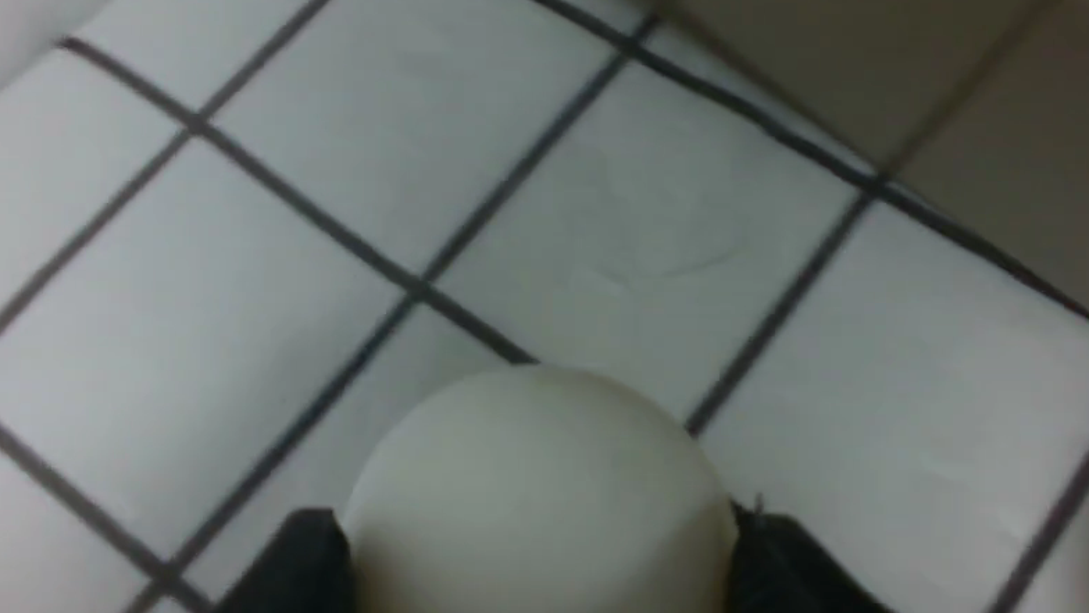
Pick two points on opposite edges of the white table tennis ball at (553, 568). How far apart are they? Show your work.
Real span ≈ 3.4 cm
Opposite edges: (359, 590), (728, 550)
Span in pixels = √((728 − 359)² + (590 − 550)²) = 371 px
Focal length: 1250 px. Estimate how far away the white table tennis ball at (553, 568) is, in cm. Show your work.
Distance from the camera = focal length × real span / span in pixels = 1250 × 3.4 / 371 = 11.5 cm
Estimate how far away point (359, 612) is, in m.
0.115
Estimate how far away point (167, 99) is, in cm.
17.9
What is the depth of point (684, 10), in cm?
17.5
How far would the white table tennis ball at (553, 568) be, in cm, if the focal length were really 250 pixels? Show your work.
Distance from the camera = focal length × real span / span in pixels = 250 × 3.4 / 371 = 2.3 cm
